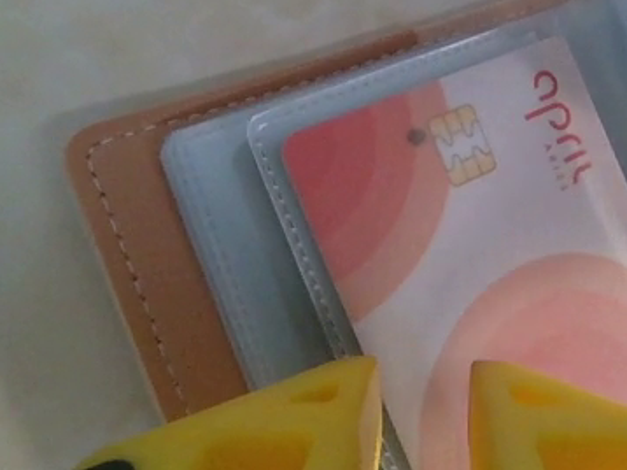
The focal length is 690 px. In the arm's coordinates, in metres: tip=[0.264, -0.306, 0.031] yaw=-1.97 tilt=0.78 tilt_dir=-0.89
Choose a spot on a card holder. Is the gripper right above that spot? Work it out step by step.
Card holder: at (133, 225)
Going straight down, the gripper lands at: (404, 387)
Gap right in the picture ≈ -0.038 m
Gap up in the picture ≈ 0.022 m
Picture right, in the arm's axes = (cos(yaw), sin(yaw)) = (cos(-1.97), sin(-1.97)) = (-0.389, -0.921)
Picture up, in the arm's axes = (-sin(yaw), cos(yaw)) = (0.921, -0.389)
Move = gap right · picture right + gap up · picture up = -0.038 · (-0.389, -0.921) + 0.022 · (0.921, -0.389) = (0.035, 0.026) m
New position = tip + move = (0.264, -0.306) + (0.035, 0.026) = (0.299, -0.280) m
Length of the move = √(0.035² + 0.026²) = 0.044 m
Lined up (within 0.02 m)? 0.044 ≥ 0.02, so no
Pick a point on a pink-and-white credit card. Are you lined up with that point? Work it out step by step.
Pink-and-white credit card: at (519, 242)
Going straight down, the gripper lands at: (404, 387)
Gap right in the picture ≈ 0.019 m
Gap up in the picture ≈ 0.021 m
Picture right, in the arm's axes = (cos(yaw), sin(yaw)) = (cos(-1.97), sin(-1.97)) = (-0.389, -0.921)
Picture up, in the arm's axes = (-sin(yaw), cos(yaw)) = (0.921, -0.389)
Move = gap right · picture right + gap up · picture up = 0.019 · (-0.389, -0.921) + 0.021 · (0.921, -0.389) = (0.012, -0.026) m
New position = tip + move = (0.264, -0.306) + (0.012, -0.026) = (0.276, -0.332) m
Length of the move = √(0.012² + (-0.026)²) = 0.029 m
Lined up (within 0.02 m)? 0.029 ≥ 0.02, so no
